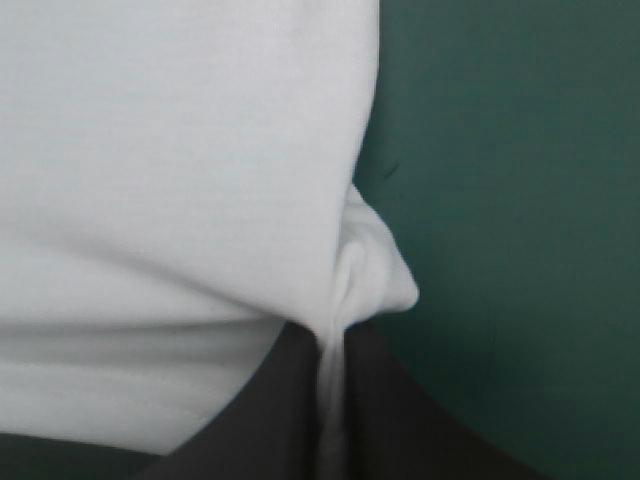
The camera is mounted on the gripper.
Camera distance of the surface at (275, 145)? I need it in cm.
16.8

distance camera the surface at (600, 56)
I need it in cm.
17.6

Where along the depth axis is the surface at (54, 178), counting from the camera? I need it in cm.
17.7

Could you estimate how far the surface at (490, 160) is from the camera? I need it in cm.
17.6

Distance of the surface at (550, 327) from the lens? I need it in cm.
16.8

